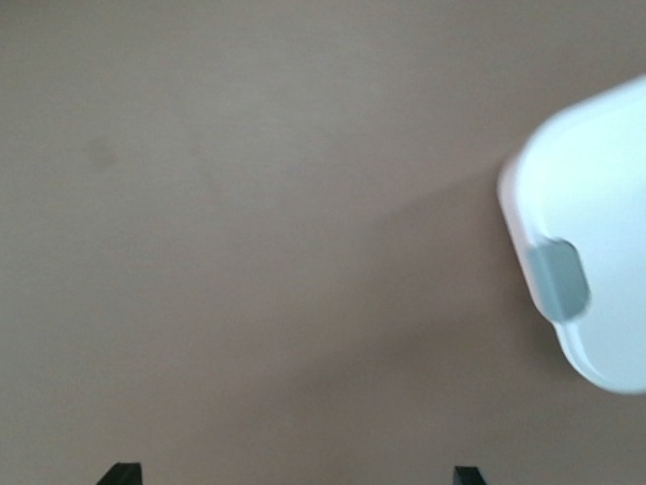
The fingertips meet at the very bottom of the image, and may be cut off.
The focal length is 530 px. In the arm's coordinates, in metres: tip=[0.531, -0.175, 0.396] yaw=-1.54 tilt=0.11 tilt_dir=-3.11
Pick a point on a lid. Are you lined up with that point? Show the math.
Lid: pixel (631, 197)
Going straight down, the gripper lands at: (322, 263)
Gap right in the picture ≈ 0.244 m
Gap up in the picture ≈ 0.070 m
Picture right, in the arm's axes = (cos(yaw), sin(yaw)) = (cos(-1.54), sin(-1.54)) = (0.031, -1.000)
Picture up, in the arm's axes = (-sin(yaw), cos(yaw)) = (1.000, 0.031)
Move = gap right * picture right + gap up * picture up = 0.244 * (0.031, -1.000) + 0.070 * (1.000, 0.031) = (0.078, -0.242) m
Goal = tip + move = (0.531, -0.175) + (0.078, -0.242) = (0.609, -0.417) m
Distance to move = sqrt(0.078^2 + (-0.242)^2) = 0.254 m
Lined up (within 0.02 m)? 0.254 >= 0.02, so no
